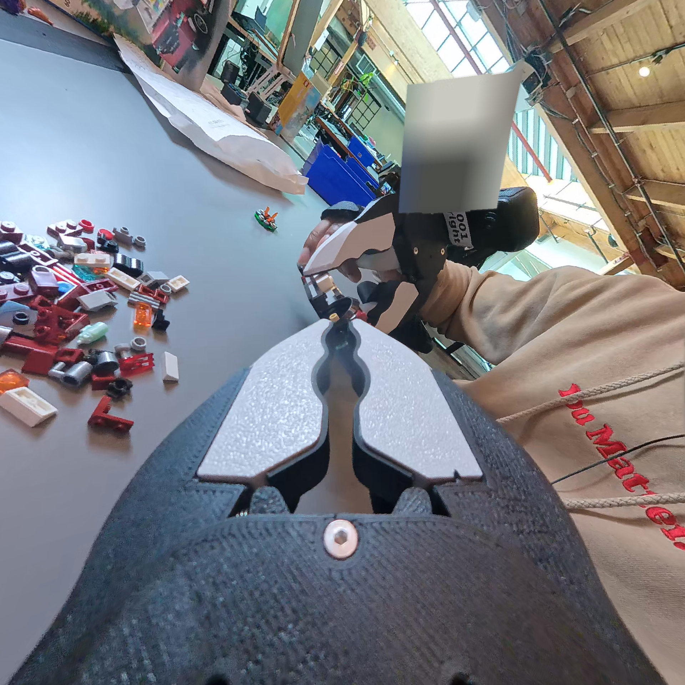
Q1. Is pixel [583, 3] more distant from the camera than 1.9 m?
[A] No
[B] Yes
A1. B

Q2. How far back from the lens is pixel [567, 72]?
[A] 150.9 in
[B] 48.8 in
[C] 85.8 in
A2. A

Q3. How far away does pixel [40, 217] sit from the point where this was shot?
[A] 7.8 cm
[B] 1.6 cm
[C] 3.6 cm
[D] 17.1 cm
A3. D

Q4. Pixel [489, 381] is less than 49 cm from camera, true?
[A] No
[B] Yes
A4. B

